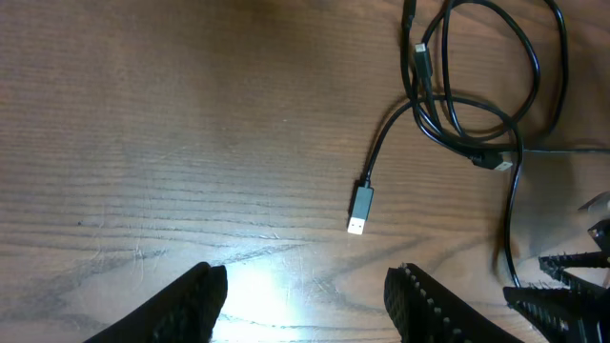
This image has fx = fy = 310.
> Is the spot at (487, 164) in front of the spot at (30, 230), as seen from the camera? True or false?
False
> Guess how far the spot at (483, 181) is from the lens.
About 289 mm from the camera.
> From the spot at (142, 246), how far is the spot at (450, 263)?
It comes to 266 mm.
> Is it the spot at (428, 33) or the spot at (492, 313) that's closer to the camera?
The spot at (428, 33) is nearer.
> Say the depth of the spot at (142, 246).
Estimated at 220 mm.
